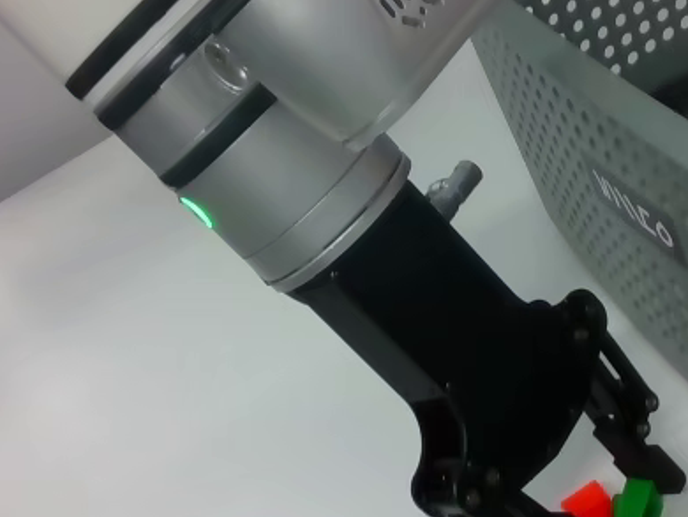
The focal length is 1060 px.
[request] Estimate, in the real 3D scene, the distance from the surface at (193, 140) to the surface at (473, 152).
[reply] 13.6 inches
[request] So how far is the surface at (364, 323) from the surface at (30, 117)?
[reply] 23.2 inches
[request] the surface at (473, 152) further from lens than the surface at (30, 117)
(yes/no)
[reply] no
[request] How far back from the surface at (364, 323) is the surface at (110, 389) along the optical axis?
[reply] 11.6 inches
[request] Tell me the distance from the viewpoint to the surface at (574, 223).
[reply] 16.6 inches
[request] At what distance from the camera does the surface at (193, 140) appear?
[reply] 9.4 inches
[request] Tell me how far into the scene the surface at (567, 168) sits, measured from the camera.
[reply] 15.0 inches
[request] distance the surface at (567, 168) and the surface at (110, 389)
[reply] 11.2 inches
